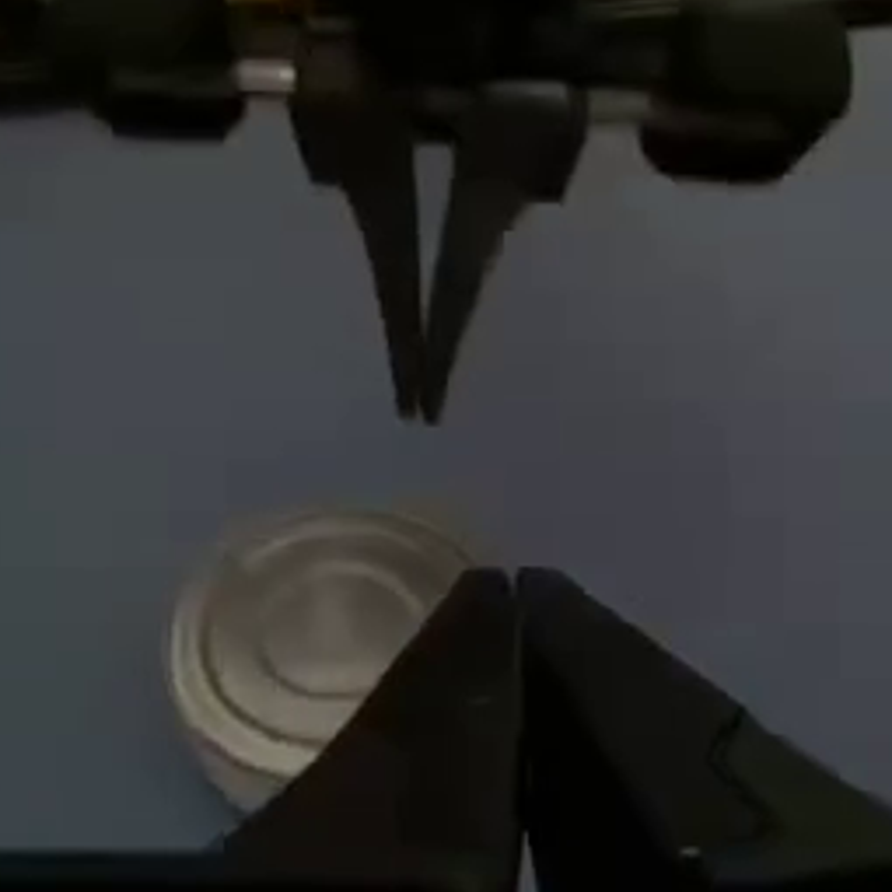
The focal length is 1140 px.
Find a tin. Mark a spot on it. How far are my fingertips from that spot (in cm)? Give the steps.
Where the fingertips would meet: at (510, 618), depth ≈ 10.9 cm
Tin: at (309, 638), depth ≈ 28.1 cm
Forward = object depth - fingertip depth = 28.1 - 10.9 = 17.2 cm
Right of the fingertips ≈ -3.3 cm
Down from the fingertips ≈ 3.4 cm
Total distance = sqrt(forward^2 + right^2 + down^2) = sqrt(17.2^2 + (-3.3)^2 + 3.4^2) = 17.8 cm
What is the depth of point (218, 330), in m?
0.42
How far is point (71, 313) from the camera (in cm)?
42.8
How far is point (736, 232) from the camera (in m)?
0.45
